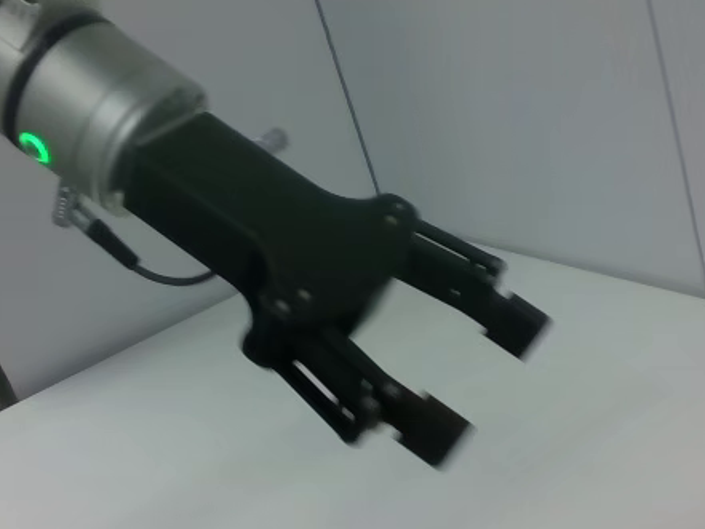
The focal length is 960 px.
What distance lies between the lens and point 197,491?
62.1cm

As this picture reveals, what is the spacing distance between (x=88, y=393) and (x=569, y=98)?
47.5cm

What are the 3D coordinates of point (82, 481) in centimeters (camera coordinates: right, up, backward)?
(-19.3, -15.6, -68.6)

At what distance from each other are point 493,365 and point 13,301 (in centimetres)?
45.6

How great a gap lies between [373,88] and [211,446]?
39.7 centimetres

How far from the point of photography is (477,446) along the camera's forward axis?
56.4 cm

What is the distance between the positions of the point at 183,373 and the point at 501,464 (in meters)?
0.36

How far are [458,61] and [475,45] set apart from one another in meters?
0.03

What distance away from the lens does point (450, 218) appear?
89.9cm

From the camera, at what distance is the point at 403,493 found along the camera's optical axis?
54.4cm

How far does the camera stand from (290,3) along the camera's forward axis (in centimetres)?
92.7

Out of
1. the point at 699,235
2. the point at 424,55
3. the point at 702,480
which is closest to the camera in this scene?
the point at 702,480

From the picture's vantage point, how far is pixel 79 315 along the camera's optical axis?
0.90 meters

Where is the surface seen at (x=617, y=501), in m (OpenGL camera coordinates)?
(0.128, -0.115, -0.479)

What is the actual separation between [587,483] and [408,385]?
0.597 feet

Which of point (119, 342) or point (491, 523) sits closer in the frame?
point (491, 523)

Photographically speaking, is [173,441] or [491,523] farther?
[173,441]

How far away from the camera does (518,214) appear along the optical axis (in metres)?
0.79

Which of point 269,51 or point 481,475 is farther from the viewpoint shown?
point 269,51

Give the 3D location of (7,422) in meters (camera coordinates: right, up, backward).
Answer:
(-0.302, -0.139, -0.838)

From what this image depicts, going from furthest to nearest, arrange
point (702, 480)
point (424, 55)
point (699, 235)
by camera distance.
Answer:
1. point (424, 55)
2. point (699, 235)
3. point (702, 480)

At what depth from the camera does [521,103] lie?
719 millimetres

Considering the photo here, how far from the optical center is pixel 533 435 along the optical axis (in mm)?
556
